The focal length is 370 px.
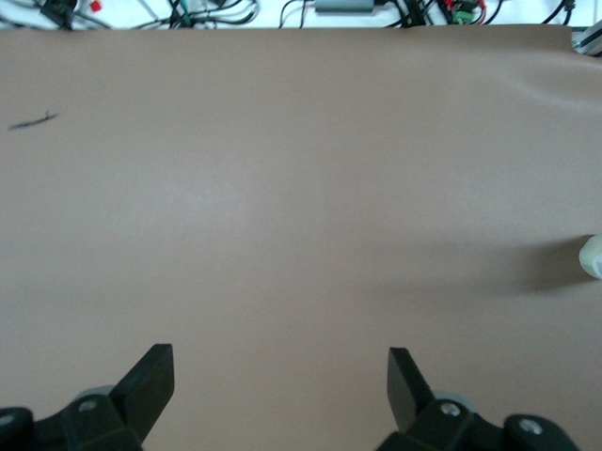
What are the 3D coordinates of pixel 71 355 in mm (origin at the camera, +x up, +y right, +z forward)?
(-218, -402, 623)

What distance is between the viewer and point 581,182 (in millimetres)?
577

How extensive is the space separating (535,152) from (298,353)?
504 millimetres

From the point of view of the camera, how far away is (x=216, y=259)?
607 mm

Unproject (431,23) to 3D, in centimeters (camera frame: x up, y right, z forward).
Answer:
(33.5, 20.6, 58.5)

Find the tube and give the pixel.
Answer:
(593, 256)

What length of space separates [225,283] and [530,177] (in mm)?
524

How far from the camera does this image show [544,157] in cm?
57.8

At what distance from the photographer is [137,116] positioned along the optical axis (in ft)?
1.982

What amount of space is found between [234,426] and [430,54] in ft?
2.274

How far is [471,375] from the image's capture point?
59.4 cm

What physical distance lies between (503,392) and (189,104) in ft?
2.299

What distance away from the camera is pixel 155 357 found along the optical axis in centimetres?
13.5

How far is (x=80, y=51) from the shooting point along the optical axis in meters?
0.604

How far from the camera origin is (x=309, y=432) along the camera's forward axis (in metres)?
0.609
